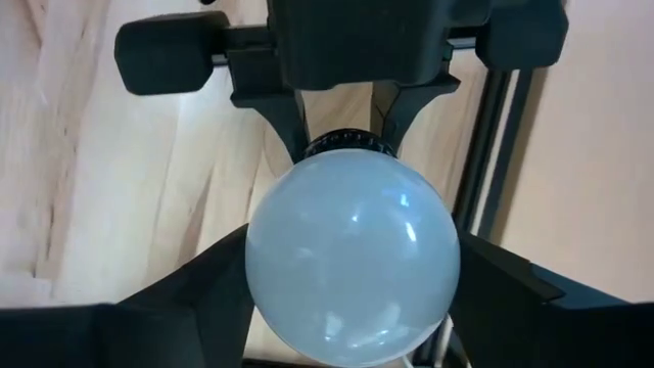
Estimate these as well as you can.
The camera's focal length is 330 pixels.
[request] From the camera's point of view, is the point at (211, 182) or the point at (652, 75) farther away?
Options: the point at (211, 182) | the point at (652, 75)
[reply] the point at (652, 75)
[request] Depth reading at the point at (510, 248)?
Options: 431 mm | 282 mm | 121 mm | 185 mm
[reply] 431 mm
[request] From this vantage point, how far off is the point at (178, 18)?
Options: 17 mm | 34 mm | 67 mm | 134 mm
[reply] 134 mm
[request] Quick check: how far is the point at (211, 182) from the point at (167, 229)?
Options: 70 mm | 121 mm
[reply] 70 mm
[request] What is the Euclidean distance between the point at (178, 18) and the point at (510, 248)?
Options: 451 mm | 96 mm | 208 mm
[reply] 451 mm
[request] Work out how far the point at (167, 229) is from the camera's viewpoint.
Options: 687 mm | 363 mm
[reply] 363 mm
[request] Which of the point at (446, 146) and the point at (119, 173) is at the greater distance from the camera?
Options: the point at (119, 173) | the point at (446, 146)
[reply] the point at (446, 146)
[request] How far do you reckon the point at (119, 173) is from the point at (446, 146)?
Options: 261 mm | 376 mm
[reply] 376 mm
